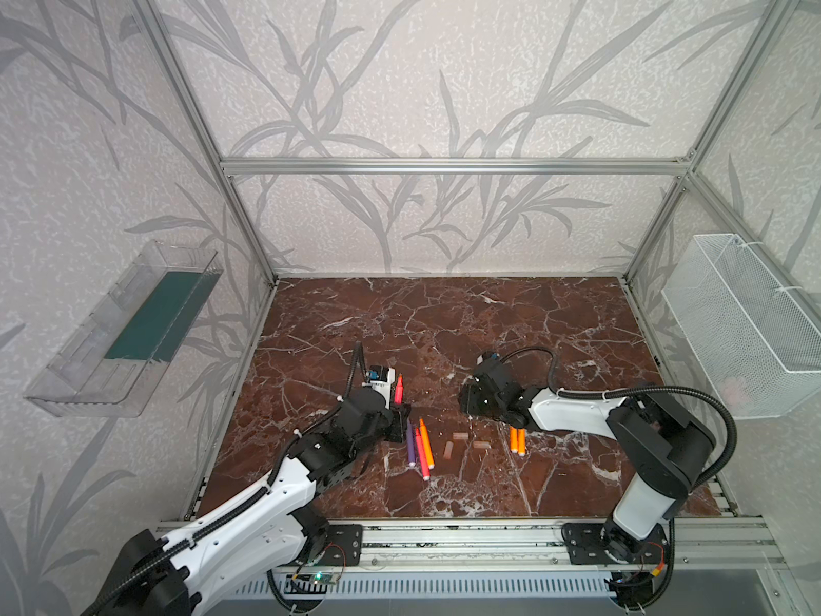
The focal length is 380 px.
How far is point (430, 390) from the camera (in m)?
0.975
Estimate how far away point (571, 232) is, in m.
1.162
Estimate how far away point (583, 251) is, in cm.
122.1
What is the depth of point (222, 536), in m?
0.453
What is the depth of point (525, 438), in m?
0.893
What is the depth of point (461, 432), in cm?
90.8
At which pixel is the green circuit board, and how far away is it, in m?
(317, 582), 0.719 m
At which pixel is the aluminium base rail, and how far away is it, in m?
(437, 545), 0.766 m
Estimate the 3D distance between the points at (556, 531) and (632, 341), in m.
0.567
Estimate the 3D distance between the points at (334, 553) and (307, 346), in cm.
52.2
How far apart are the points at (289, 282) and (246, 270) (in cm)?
13.4
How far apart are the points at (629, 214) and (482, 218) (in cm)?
43.4
